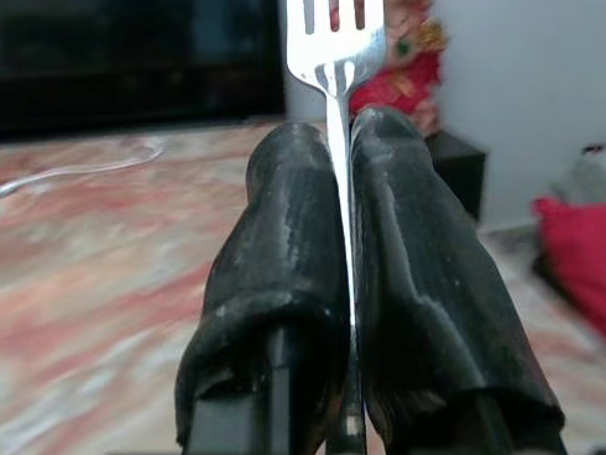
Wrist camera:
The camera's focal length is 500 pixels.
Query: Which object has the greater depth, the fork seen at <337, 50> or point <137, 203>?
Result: point <137, 203>
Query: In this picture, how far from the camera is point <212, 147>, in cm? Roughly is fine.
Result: 88 centimetres
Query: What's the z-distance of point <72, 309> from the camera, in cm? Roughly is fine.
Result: 42 centimetres
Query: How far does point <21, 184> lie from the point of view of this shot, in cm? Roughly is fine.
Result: 73 centimetres
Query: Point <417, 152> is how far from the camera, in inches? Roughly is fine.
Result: 3 inches
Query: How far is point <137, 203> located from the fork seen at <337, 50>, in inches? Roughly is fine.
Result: 23 inches
